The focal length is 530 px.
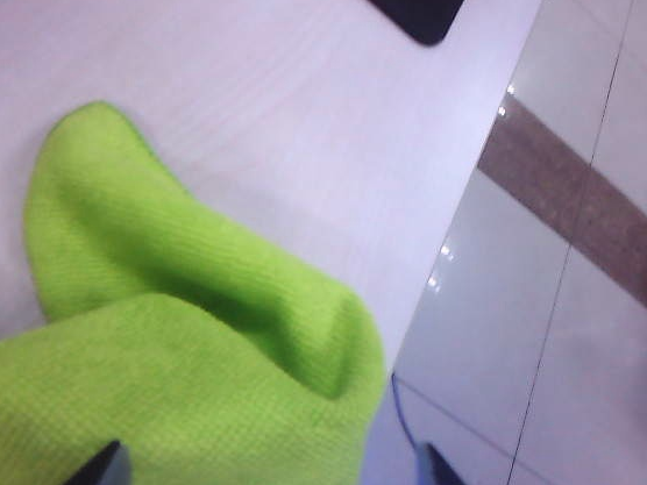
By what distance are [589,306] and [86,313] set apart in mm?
1498

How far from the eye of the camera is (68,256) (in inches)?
6.83

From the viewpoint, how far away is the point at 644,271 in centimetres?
157.8

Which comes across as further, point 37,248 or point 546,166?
point 546,166

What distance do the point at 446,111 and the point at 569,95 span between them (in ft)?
5.19

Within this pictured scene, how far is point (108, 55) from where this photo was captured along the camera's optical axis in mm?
206

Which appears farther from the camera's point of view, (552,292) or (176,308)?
(552,292)

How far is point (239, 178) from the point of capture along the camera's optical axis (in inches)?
8.58

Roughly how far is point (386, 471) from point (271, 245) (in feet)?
3.21

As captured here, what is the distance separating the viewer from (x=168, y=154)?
20.7 centimetres

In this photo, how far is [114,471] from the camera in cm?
9.1

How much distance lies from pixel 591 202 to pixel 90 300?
1.63 meters

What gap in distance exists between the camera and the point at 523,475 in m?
1.18

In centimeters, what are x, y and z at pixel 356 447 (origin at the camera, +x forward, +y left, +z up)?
(16.9, -1.1, -6.5)

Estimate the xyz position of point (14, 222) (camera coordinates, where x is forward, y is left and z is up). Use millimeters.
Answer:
(176, 103, 7)

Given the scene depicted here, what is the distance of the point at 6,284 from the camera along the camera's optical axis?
0.17m

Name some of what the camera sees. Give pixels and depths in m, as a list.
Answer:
- tiled floor (591, 261): 1.484 m

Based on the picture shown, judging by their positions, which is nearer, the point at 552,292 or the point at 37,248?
the point at 37,248
